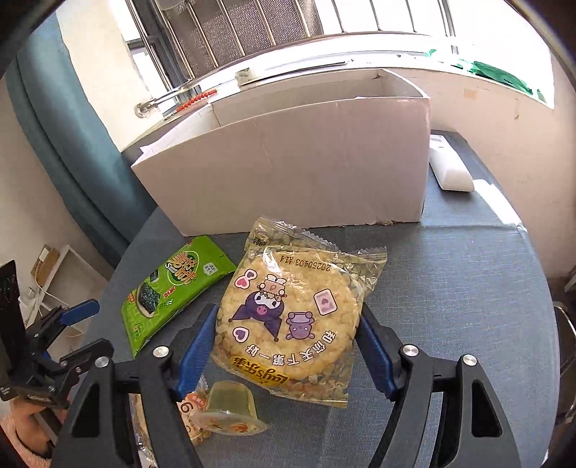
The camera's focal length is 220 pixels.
Depth check: which is nearer the camera, pixel <277, 152> or pixel <433, 347>?
Between pixel <277, 152> and pixel <433, 347>, the one that comes first in depth is pixel <433, 347>.
